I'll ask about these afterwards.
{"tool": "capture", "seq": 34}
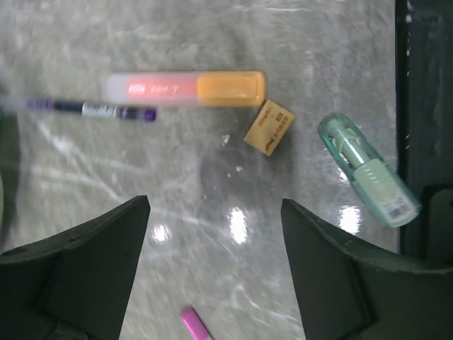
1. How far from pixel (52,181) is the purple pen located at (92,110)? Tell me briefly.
Just about 0.081 m.
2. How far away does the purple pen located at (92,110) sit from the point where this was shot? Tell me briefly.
Close to 0.218 m.
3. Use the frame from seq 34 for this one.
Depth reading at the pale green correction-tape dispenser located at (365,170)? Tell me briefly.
It's roughly 0.181 m from the lens.
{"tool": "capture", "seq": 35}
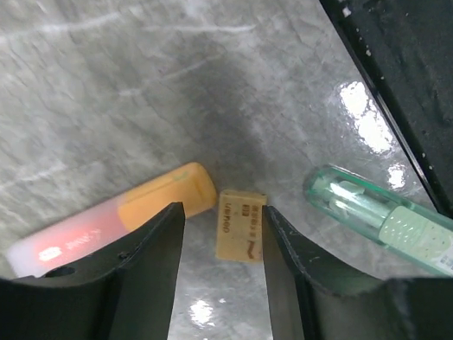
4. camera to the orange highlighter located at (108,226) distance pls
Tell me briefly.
Approximately 0.167 m.
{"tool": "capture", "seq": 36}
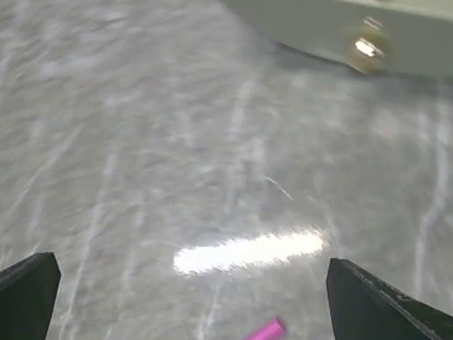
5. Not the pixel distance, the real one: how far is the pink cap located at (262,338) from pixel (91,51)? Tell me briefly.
Looks like 0.267 m.
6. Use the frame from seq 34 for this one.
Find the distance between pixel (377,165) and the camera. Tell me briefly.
It's about 0.179 m away.
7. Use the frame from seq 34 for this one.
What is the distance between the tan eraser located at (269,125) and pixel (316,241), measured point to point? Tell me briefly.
That's roughly 0.110 m.
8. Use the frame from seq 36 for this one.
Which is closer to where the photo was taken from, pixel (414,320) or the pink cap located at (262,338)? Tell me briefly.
That would be pixel (414,320).
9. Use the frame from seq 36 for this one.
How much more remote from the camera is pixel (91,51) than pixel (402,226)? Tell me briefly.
That's about 0.088 m.
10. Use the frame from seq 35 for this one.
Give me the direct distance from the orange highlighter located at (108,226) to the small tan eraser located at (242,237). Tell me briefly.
roughly 0.066 m
